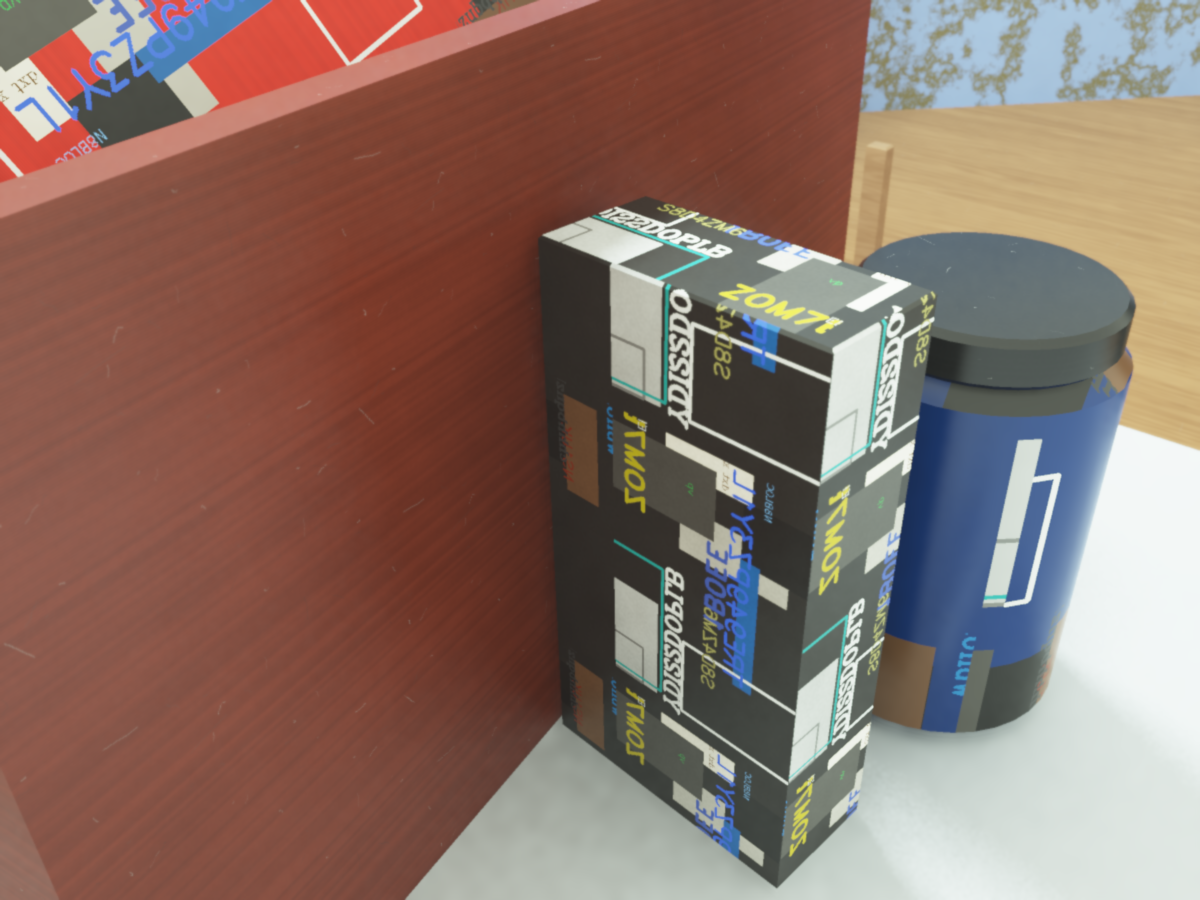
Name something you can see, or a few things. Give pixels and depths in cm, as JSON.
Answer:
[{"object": "box", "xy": [726, 512], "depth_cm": 27.1}]

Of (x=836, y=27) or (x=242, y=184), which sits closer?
(x=242, y=184)

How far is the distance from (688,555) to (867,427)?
61 millimetres

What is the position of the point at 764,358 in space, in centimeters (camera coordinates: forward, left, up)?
(24.2, -3.5, 1.9)

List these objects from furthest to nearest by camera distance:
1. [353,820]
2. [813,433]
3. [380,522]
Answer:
[353,820] → [380,522] → [813,433]

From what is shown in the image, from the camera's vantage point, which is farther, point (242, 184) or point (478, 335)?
point (478, 335)

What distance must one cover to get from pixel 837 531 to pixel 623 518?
0.211 feet

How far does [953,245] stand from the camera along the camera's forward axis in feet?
1.12

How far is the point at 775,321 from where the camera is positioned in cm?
23.8

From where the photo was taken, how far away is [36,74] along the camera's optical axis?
28.6cm

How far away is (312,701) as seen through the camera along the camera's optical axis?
0.846 ft

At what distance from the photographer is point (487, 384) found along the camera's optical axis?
0.933ft

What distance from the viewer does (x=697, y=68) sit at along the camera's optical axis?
33.6cm

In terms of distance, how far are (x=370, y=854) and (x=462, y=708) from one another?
4.5 cm

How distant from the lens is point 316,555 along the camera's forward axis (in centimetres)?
24.5

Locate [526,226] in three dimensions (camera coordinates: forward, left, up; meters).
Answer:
(0.280, 0.018, 0.055)

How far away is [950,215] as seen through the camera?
264.1 cm

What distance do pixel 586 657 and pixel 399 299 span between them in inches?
5.65
